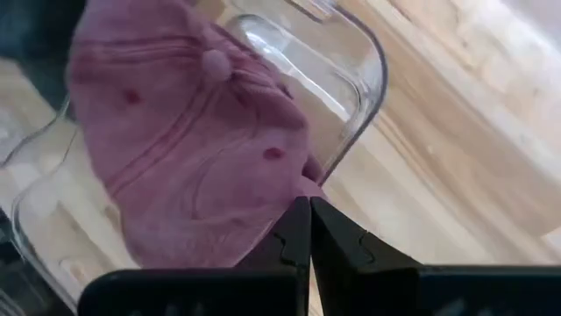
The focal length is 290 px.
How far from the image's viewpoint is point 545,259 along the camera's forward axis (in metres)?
0.202

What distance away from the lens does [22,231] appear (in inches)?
14.86

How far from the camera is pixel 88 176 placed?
332 millimetres

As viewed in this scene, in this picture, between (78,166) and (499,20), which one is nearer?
(499,20)

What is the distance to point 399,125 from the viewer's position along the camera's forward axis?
0.223m

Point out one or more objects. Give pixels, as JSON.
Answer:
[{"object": "maroon hat", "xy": [175, 150]}]

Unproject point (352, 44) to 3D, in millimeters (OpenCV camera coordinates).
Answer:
(53, -91, 228)

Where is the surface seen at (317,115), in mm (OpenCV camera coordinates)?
(27, -36, 241)

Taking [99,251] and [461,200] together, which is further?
[99,251]

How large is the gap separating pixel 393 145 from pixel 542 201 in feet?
0.355

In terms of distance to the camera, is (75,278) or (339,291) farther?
(75,278)

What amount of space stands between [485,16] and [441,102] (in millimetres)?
65

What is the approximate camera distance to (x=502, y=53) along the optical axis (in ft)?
0.650

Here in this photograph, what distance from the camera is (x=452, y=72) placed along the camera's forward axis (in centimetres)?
20.9

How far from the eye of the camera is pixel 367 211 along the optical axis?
0.237 meters

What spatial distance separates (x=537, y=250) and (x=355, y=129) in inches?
6.17

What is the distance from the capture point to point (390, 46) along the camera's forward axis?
0.220 m

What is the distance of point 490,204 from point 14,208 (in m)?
0.545
